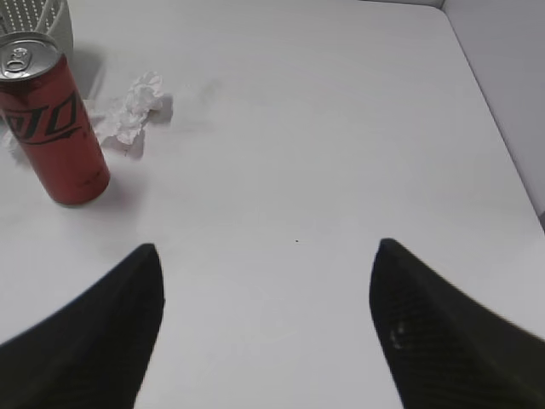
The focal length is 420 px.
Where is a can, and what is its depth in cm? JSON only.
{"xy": [43, 110], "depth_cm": 29.3}
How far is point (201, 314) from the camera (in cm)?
32.2
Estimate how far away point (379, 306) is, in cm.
11.5
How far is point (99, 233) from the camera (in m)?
0.36
